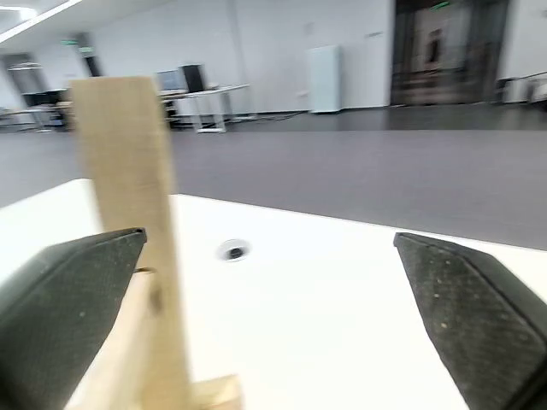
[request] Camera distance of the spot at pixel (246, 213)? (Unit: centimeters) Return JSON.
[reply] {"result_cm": 47.2}
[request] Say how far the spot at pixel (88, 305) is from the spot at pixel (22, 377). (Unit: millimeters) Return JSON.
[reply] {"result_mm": 20}
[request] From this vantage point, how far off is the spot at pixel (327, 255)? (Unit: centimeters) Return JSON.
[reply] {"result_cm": 34.6}
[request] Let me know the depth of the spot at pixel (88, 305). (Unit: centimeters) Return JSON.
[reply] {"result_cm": 6.9}
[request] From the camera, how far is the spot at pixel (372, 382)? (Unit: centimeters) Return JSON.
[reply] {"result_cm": 20.8}
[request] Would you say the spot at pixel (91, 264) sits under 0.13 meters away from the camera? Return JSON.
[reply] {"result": true}
